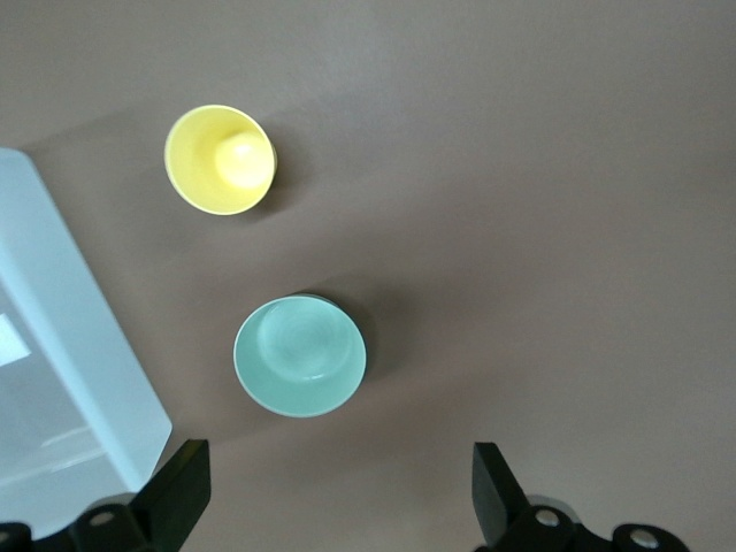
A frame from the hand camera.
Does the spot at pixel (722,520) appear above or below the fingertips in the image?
Below.
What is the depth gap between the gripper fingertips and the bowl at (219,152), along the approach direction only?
23.3cm.
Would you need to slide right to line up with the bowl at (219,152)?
Nope.
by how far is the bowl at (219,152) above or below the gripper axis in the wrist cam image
Up by 15.3cm.
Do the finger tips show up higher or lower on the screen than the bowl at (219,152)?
Lower.
